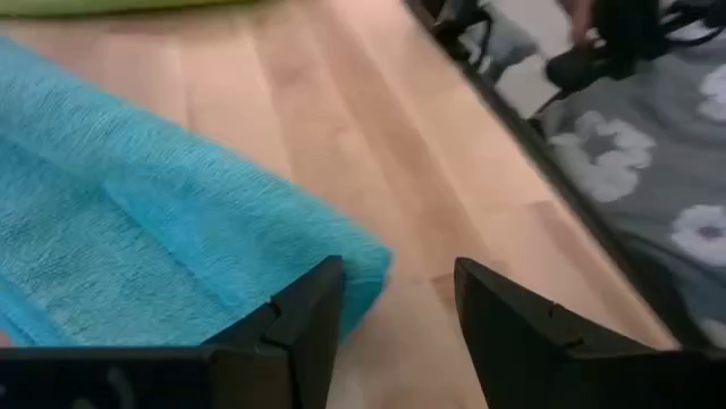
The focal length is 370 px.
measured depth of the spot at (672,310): 17.2 cm
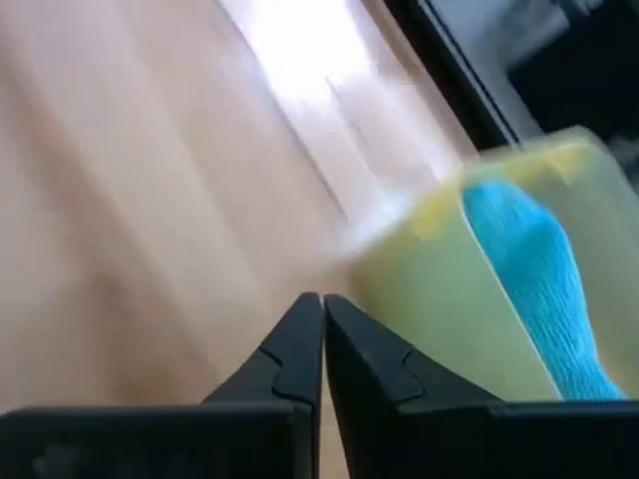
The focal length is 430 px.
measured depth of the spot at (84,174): 14.3 cm
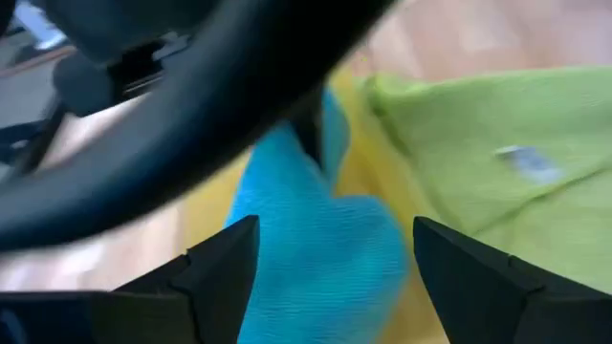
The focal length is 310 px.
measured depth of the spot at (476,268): 7.1 cm
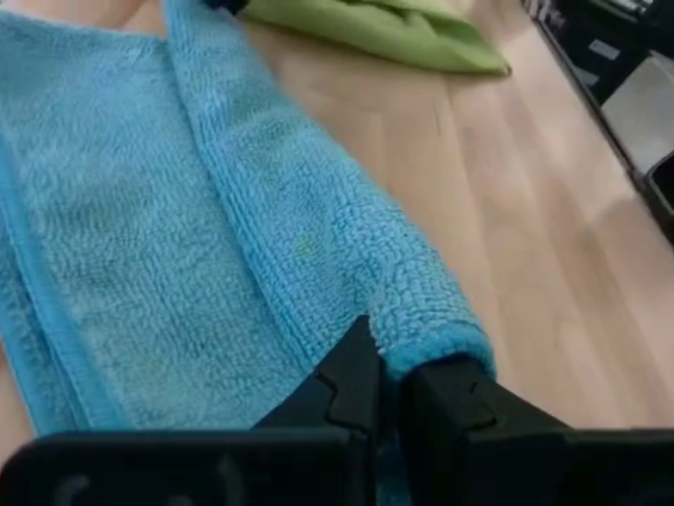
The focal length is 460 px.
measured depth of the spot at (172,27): 19.1 cm
